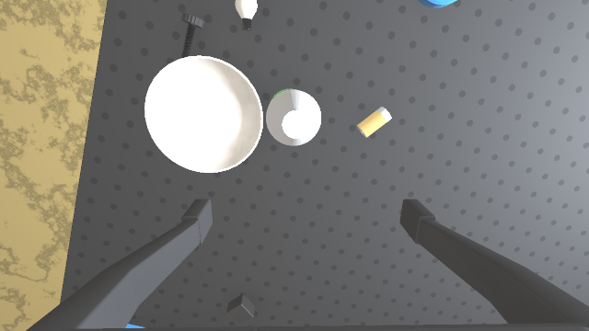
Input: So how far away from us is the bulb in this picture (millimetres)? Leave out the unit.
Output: 374
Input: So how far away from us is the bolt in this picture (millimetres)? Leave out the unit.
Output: 383
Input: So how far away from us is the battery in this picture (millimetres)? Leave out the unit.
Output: 430
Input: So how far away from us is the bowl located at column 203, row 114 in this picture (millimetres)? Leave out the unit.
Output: 431
